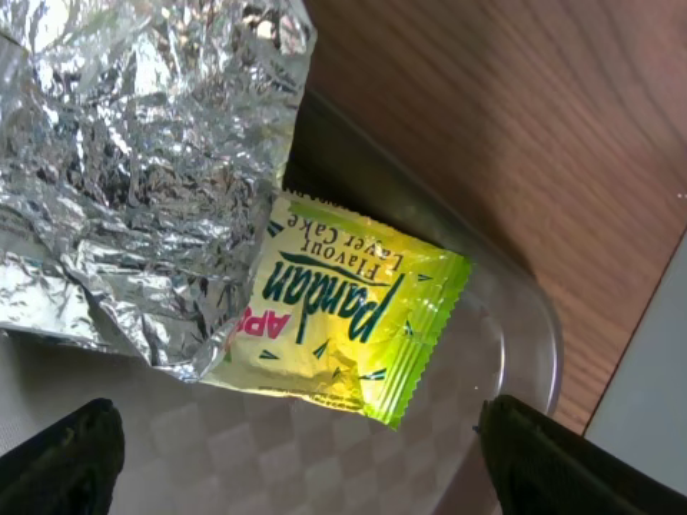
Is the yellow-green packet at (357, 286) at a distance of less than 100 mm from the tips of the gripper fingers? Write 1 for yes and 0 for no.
1
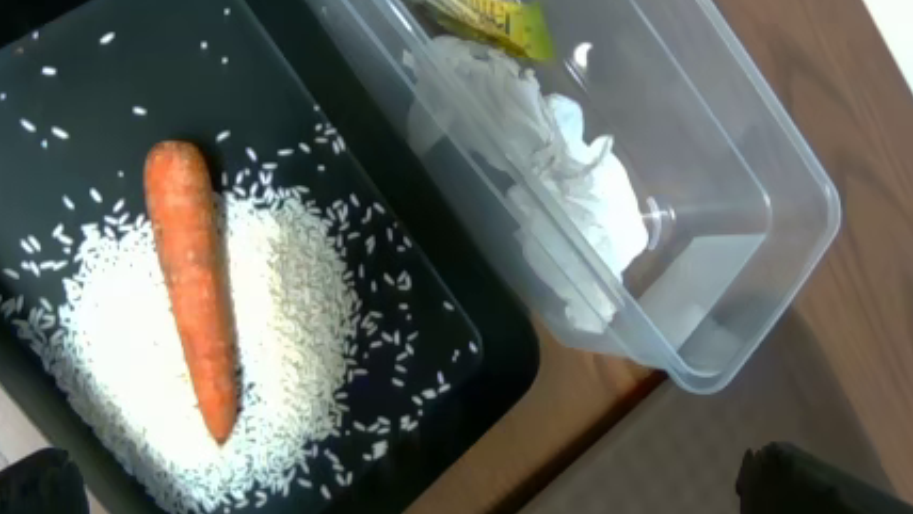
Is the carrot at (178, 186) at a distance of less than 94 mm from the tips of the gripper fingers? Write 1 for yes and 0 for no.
0
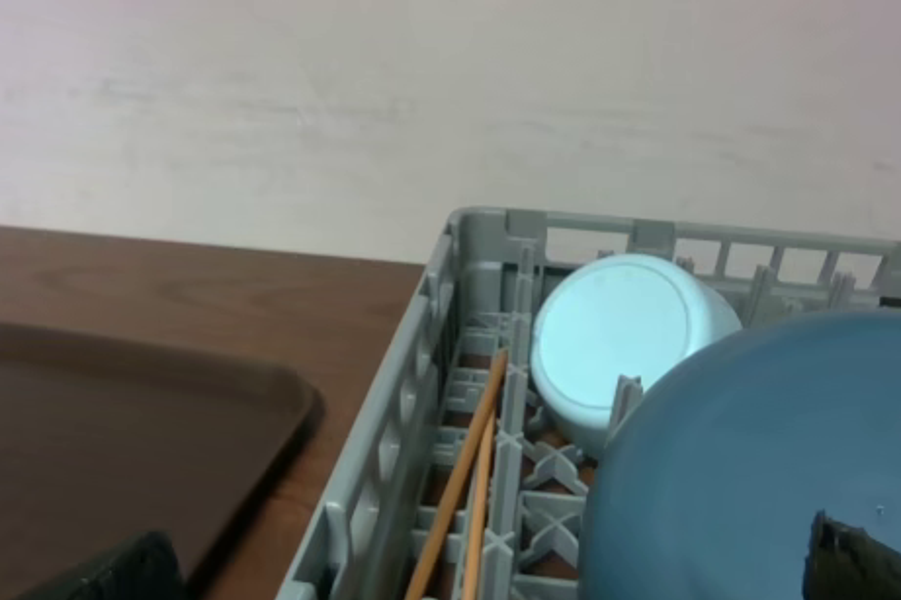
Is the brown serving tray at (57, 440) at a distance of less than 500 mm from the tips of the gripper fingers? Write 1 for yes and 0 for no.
1
